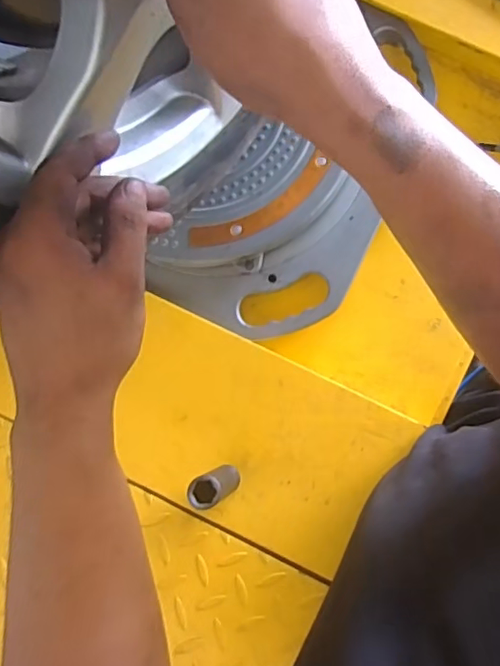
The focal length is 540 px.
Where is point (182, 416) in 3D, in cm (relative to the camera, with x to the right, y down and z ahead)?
(-5.9, 8.2, 54.6)

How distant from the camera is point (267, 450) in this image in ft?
1.719

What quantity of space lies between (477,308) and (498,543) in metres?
0.119

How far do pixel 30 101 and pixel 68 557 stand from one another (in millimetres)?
239

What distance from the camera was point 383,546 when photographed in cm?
33.8

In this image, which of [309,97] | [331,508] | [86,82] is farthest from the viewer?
[331,508]

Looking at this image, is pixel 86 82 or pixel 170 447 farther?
pixel 170 447

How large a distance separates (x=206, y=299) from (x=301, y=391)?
0.140 metres

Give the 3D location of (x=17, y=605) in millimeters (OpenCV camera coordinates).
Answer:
(-120, 148, 322)

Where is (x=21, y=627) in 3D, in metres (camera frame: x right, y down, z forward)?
(-0.118, 0.159, 0.321)

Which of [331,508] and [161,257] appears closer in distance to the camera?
[331,508]

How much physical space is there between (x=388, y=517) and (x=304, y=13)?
0.308m

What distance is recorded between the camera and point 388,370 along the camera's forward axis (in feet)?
1.809

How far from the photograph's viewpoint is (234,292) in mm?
565

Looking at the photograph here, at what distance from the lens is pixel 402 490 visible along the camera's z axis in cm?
38.9

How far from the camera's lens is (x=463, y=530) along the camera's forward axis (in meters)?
0.285

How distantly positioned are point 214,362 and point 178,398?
0.050 meters

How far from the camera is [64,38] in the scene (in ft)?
0.961

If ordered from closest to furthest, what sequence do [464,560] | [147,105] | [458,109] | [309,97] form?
[309,97], [464,560], [147,105], [458,109]

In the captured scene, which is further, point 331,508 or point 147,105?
point 331,508

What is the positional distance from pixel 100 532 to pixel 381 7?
55.4 centimetres

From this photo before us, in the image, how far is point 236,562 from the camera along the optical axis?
514mm

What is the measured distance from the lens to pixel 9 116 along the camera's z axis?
30.3 cm
